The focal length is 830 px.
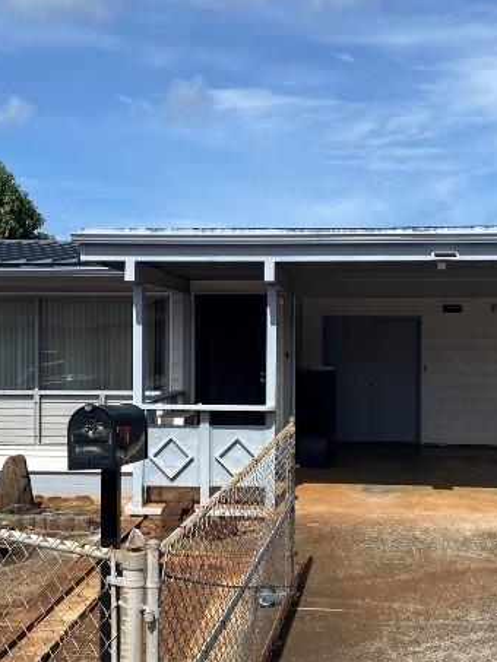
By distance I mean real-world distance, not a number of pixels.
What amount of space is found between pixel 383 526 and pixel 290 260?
105 inches

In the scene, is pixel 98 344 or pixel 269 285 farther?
pixel 98 344

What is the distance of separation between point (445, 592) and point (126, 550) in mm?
3817

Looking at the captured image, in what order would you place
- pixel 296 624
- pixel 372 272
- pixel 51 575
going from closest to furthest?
1. pixel 296 624
2. pixel 51 575
3. pixel 372 272

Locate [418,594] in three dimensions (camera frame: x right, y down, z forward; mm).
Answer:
(1174, 1815, 5693)

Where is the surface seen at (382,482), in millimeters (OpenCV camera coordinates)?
(1598, 1818, 9915)

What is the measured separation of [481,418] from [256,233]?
21.7ft

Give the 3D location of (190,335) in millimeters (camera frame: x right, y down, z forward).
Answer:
(-741, 60, 10724)

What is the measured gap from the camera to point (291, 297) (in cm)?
1151

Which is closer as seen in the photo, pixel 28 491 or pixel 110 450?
pixel 110 450

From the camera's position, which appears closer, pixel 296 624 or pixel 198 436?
pixel 296 624

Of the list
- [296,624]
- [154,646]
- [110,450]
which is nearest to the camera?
[154,646]

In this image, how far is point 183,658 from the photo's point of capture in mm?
4013

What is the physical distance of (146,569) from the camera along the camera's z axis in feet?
7.95

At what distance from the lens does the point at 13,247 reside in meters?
11.3

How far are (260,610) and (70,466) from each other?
2.18 metres

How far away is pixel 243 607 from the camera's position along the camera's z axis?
3.88 m

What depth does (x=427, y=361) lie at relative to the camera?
1310 cm

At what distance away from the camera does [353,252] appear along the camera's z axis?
796cm

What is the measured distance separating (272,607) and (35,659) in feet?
4.51

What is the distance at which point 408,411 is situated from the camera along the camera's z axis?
43.3 ft

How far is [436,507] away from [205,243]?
3.58m

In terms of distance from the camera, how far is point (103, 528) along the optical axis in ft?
9.54
